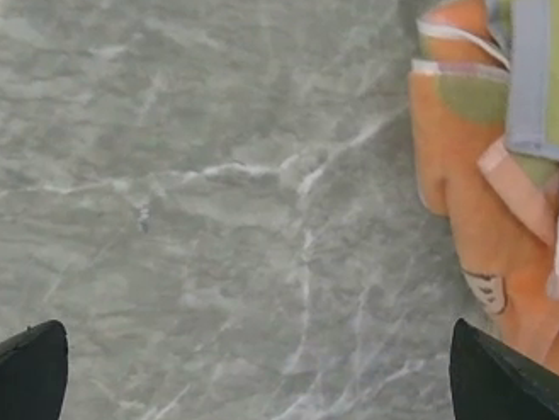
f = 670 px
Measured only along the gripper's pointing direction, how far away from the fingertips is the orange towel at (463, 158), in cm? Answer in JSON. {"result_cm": 16.8}
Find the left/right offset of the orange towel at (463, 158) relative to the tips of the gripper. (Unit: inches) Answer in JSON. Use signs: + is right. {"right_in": 3.7}
